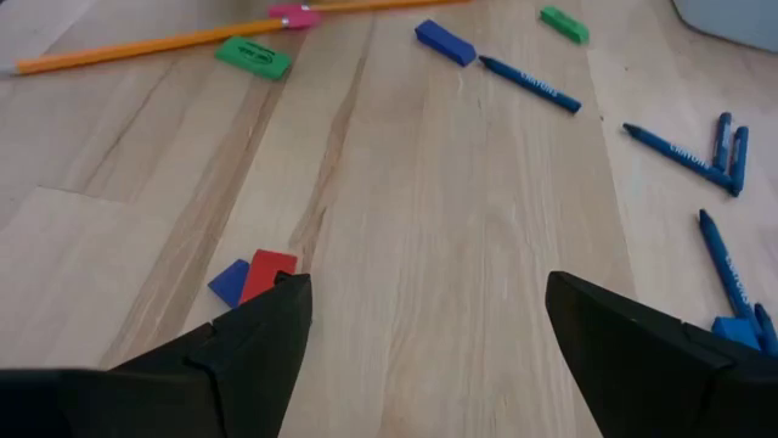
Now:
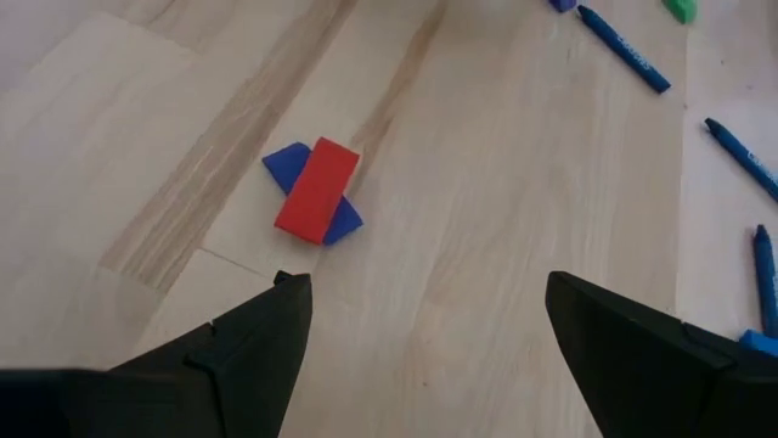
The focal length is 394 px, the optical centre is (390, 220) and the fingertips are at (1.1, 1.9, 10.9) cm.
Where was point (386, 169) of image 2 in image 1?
[328, 258]
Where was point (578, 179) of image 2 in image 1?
[515, 216]
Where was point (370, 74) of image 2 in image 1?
[296, 175]
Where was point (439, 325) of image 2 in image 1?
[409, 397]
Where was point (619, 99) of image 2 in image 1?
[537, 129]
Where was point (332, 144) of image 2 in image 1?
[269, 253]
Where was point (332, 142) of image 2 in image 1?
[269, 252]
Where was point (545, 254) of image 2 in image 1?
[499, 299]
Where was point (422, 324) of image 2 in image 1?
[392, 403]
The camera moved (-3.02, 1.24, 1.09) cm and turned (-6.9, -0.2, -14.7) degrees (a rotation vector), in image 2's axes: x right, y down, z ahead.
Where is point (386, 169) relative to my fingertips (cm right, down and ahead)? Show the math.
Same point in image 1: (328, 258)
Lens distortion: small
Corrected for the turn = (328, 258) rotated by (6.9, 0.2, 14.7) degrees = (328, 194)
Parallax in x = 328 - 386 = -58 px
Pixels from centre = 328 - 390 = -62 px
Depth = (focal length * move right - pixels from centre * move ahead) / parallax = (394 * (-3.02) - (-62) * 1.09) / (-58) = (-1189.88 - (-67.58)) / (-58) = -1122.3 / (-58) = 19.3 cm
Right of the camera = (x - centre x) * depth / focal length = (386 - 390) * 19.3 / 394 = -0.2 cm
Down from the camera = (y - centre y) * depth / focal length = (169 - 220) * 19.3 / 394 = -2.5 cm
From the fingertips = (right, down, depth) - fingertips = (-0.2, -2.5, 19.3) - (1.1, 1.9, 10.9) = (-1.3, -4.4, 8.4) cm
Between the fingers? no
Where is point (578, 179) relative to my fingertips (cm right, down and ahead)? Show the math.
Same point in image 1: (515, 216)
Lens distortion: small
Corrected for the turn = (515, 216) rotated by (6.9, 0.2, 14.7) degrees = (520, 201)
Parallax in x = 520 - 578 = -58 px
Pixels from centre = 520 - 390 = 130 px
Depth = (focal length * move right - pixels from centre * move ahead) / parallax = (394 * (-3.02) - 130 * 1.09) / (-58) = (-1189.88 - 141.7) / (-58) = -1331.58 / (-58) = 23.0 cm
Right of the camera = (x - centre x) * depth / focal length = (578 - 390) * 23.0 / 394 = 11.0 cm
Down from the camera = (y - centre y) * depth / focal length = (179 - 220) * 23.0 / 394 = -2.4 cm
From the fingertips = (right, down, depth) - fingertips = (11.0, -2.4, 23.0) - (1.1, 1.9, 10.9) = (9.9, -4.3, 12.1) cm
Between the fingers? no
